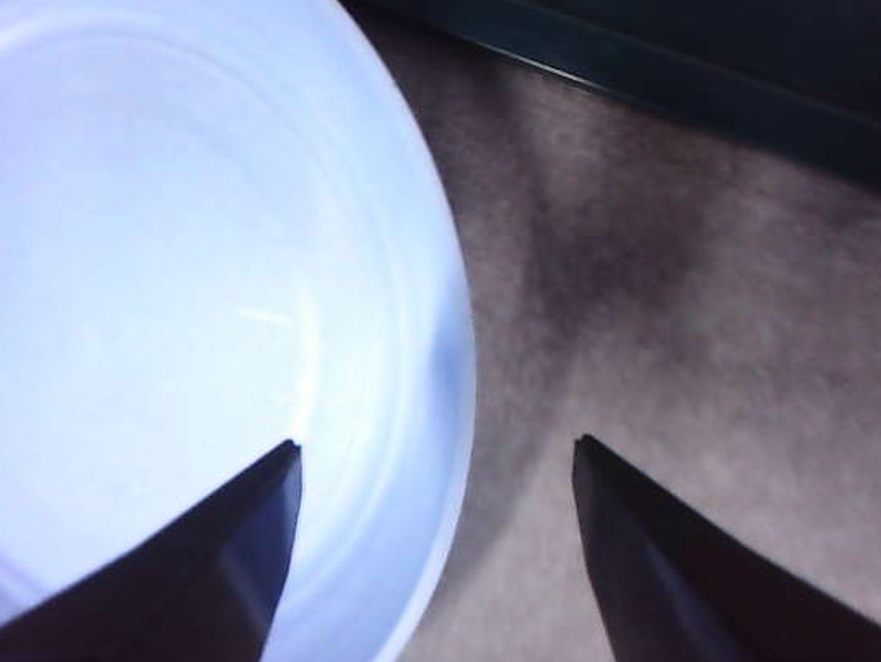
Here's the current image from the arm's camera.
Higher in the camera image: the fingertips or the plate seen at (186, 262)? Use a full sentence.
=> The plate seen at (186, 262) is higher in the camera image.
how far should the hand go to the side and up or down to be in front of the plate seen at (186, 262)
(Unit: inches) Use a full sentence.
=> For a straight-on approach to the plate, shift the end effector 2.3 inches left and 0.6 inches up.
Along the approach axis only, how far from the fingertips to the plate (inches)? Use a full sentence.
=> In the gripper's forward direction, the gap from the tips to the plate measures 2.3 inches.
